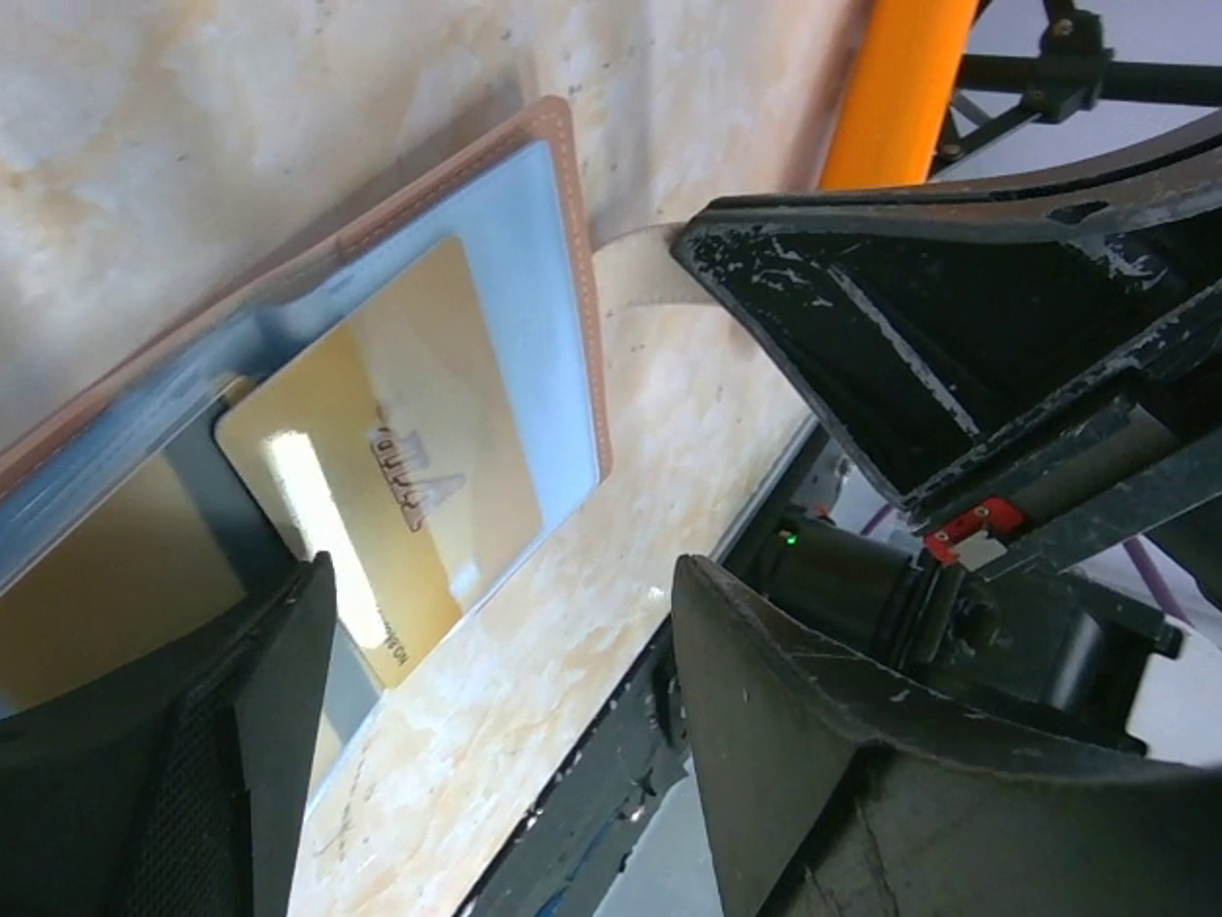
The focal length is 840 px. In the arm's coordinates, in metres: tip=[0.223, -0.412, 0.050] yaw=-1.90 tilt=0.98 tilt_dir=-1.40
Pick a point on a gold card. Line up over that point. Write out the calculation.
Gold card: at (409, 439)
Where the gripper would land: (389, 529)
Offset right in the image: about 0.005 m
Offset up in the image: about 0.019 m
Image right, in the arm's axes = (cos(yaw), sin(yaw)) = (cos(-1.90), sin(-1.90)) = (-0.323, -0.946)
Image up, in the arm's axes = (-sin(yaw), cos(yaw)) = (0.946, -0.323)
Move = offset right * image right + offset up * image up = 0.005 * (-0.323, -0.946) + 0.019 * (0.946, -0.323) = (0.016, -0.011) m
Goal = tip + move = (0.223, -0.412) + (0.016, -0.011) = (0.239, -0.423) m
Length of the move = sqrt(0.016^2 + (-0.011)^2) = 0.019 m
Already lined up (within 0.02 m)? 0.019 < 0.02, so yes
